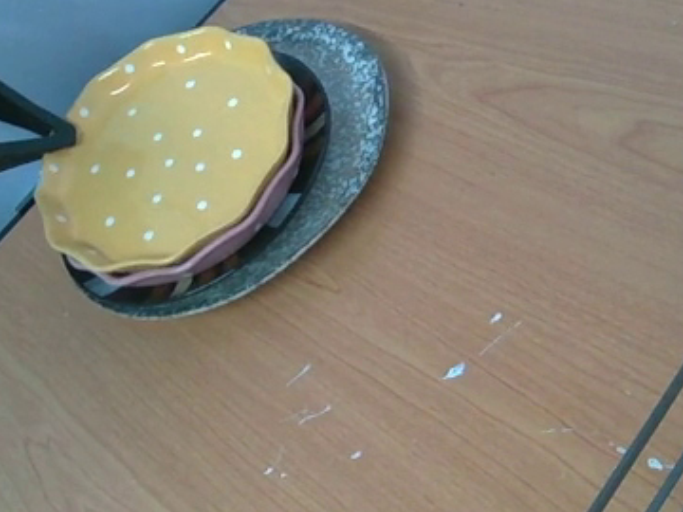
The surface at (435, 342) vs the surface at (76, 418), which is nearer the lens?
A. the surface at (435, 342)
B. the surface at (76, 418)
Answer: A
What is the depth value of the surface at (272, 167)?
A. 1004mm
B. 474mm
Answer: B
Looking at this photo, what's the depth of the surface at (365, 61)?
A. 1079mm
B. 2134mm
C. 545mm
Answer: C
